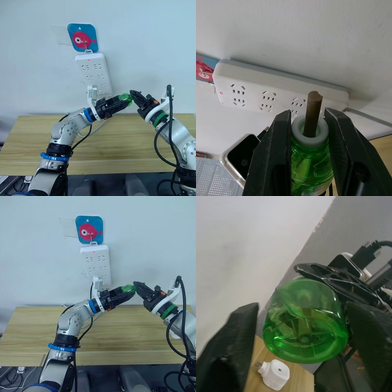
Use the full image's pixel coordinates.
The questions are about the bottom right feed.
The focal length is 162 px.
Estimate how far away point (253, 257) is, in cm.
29.0
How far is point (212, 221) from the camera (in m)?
0.159
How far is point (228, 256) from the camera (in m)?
0.218
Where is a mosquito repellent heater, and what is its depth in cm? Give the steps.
Pixel: (275, 374)
Opposite edges: (262, 379), (286, 366)
Span in the image = sqrt((286 - 262)**2 + (379 - 366)**2) = 27 px
True span ~ 6.6 cm
Depth = focal length * true span / span in the image = 162 * 6.6 / 27 = 39.6 cm
